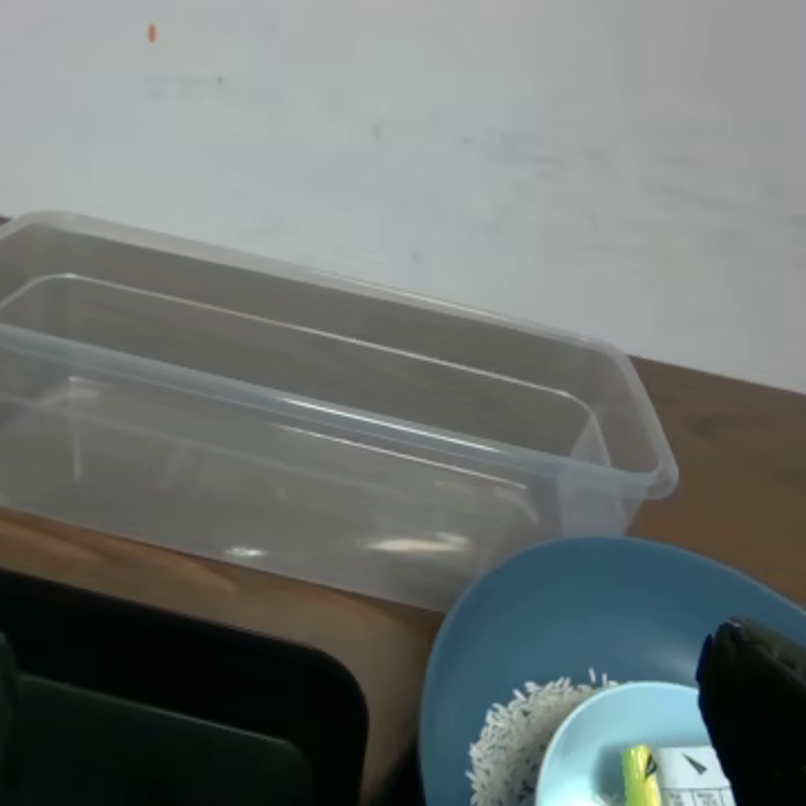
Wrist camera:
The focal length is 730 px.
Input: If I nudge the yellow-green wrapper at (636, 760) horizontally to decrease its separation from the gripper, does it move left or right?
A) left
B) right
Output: A)
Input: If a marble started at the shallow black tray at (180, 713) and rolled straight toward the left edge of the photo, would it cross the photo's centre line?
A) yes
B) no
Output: B)
